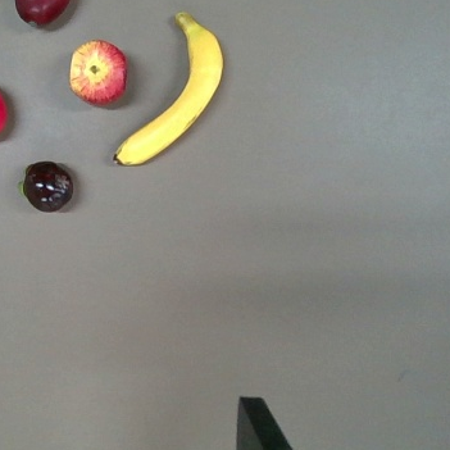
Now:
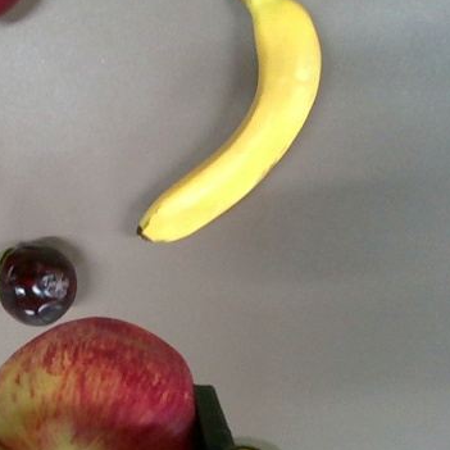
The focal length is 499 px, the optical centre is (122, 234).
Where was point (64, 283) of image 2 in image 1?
[66, 182]
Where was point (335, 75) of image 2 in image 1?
[233, 76]
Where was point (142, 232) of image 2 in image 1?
[117, 157]
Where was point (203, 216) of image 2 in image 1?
[153, 147]
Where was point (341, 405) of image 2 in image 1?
[239, 293]
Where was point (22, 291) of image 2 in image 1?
[40, 185]
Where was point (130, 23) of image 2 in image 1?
[119, 38]
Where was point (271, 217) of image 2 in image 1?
[195, 159]
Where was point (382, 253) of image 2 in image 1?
[262, 186]
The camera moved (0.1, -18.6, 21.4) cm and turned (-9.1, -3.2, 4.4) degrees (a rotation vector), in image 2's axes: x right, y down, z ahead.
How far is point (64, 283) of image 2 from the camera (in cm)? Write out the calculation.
In image 1: (66, 182)
Lens distortion: small
With the camera's turn undone = (66, 182) rotated by (9.1, 3.2, -4.4) degrees = (86, 104)
Shift in y = 104 - 283 = -179 px
Pixels from centre = 104 - 234 = -130 px
Depth = (focal length · move down - pixels from centre · move ahead) / shift = (499 · (-18.6) - (-130) · 21.4) / (-179) = (-9281.4 - (-2782)) / (-179) = -6499.4 / (-179) = 36.3 cm
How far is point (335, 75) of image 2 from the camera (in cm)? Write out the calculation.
In image 1: (233, 76)
Lens distortion: small
With the camera's turn undone = (233, 76) rotated by (9.1, 3.2, -4.4) degrees = (255, -30)
Shift in y = -30 - 75 = -105 px
Pixels from centre = -30 - 234 = -264 px
Depth = (focal length · move down - pixels from centre · move ahead) / shift = (499 · (-18.6) - (-264) · 21.4) / (-105) = (-9281.4 - (-5649.6)) / (-105) = -3631.8 / (-105) = 34.6 cm
